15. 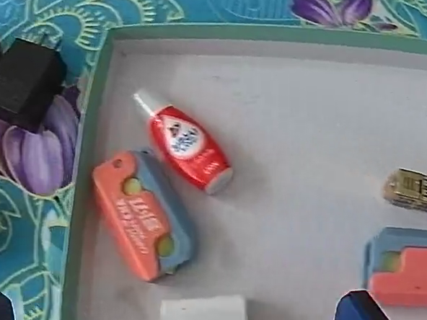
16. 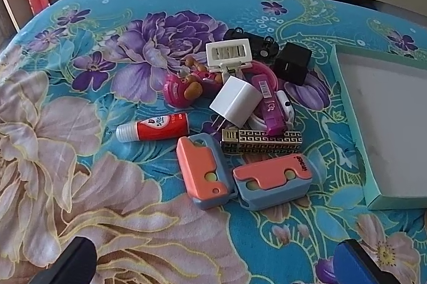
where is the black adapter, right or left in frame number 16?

right

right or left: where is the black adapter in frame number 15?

left

